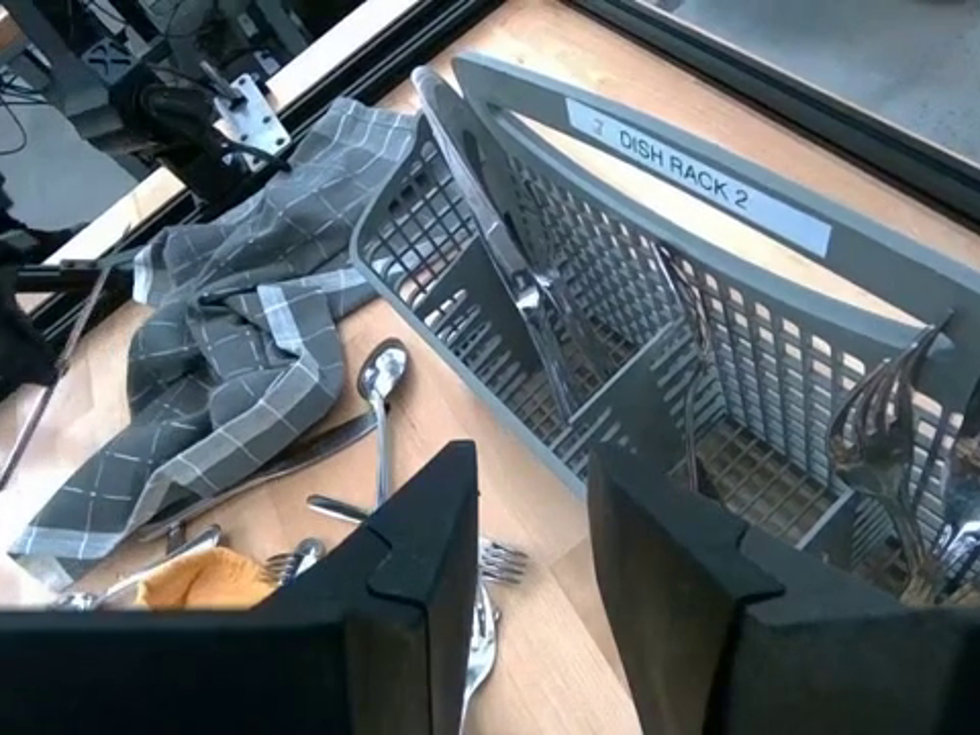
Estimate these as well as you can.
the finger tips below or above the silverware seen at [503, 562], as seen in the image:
above
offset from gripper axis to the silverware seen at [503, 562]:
0.006 m to the right, then 0.177 m down
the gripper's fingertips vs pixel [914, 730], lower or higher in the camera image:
higher
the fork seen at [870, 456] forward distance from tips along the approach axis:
0.067 m
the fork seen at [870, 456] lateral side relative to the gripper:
right
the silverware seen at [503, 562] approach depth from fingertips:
0.209 m
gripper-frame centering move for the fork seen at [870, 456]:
0.100 m to the right, then 0.033 m down
